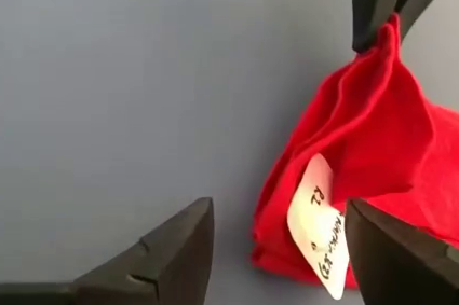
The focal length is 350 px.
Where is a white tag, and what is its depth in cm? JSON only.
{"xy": [322, 230], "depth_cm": 11.5}
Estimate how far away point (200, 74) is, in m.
0.13
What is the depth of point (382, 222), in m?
0.09
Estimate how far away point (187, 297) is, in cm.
7.9
